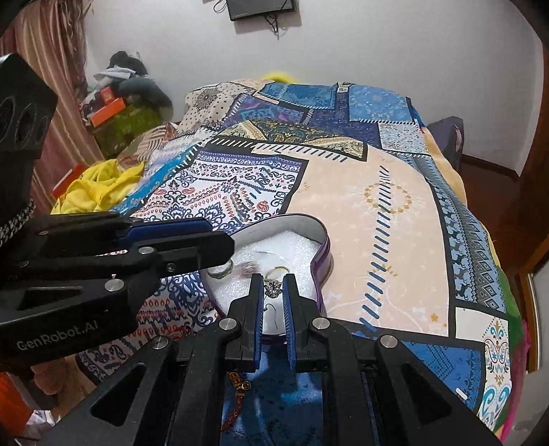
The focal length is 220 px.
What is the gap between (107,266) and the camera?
61 millimetres

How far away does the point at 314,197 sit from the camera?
23.7cm

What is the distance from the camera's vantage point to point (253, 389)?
110 mm

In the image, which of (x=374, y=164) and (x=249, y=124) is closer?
(x=374, y=164)

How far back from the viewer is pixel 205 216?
0.797ft

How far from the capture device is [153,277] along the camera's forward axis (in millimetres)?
75

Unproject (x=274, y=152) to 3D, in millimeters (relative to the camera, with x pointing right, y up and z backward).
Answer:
(0, 98, -296)

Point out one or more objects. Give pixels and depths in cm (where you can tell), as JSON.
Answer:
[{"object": "bedspread", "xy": [383, 212], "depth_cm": 19.9}, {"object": "rings", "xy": [221, 268]}, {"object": "heart-shaped tin", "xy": [320, 255], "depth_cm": 14.2}]

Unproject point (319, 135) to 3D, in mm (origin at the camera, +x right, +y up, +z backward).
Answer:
(70, 135, -317)

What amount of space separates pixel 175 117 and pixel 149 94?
1.112 ft

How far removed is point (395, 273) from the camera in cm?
14.9

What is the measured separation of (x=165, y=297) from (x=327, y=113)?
0.642 m

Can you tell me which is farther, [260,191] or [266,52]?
[266,52]

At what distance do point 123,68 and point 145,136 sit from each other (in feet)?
2.751

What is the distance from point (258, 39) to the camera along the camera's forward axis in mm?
1014

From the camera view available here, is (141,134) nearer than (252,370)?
No

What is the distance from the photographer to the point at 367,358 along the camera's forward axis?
2.40 inches

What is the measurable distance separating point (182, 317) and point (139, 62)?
6.438ft
